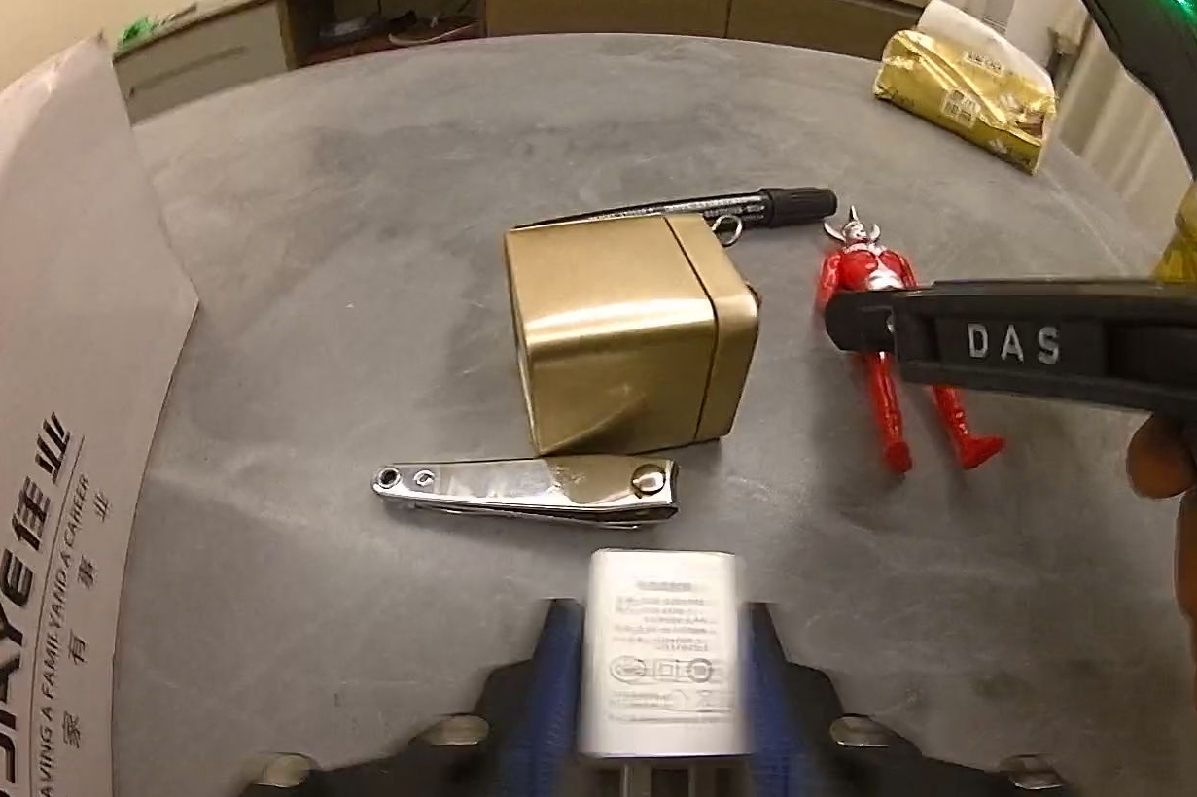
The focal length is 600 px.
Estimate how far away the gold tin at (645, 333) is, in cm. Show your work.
True size: about 5.2 cm
Edge pixels: (517, 346), (757, 322)
Size in pixels = sqrt((757 - 517)^2 + (346 - 322)^2) = 241 px
Distance from the camera = focal length * true size / size in pixels = 600 * 5.2 / 241 = 12.9 cm
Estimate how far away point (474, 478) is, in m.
0.14
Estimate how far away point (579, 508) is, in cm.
13.5
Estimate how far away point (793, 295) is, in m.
0.20
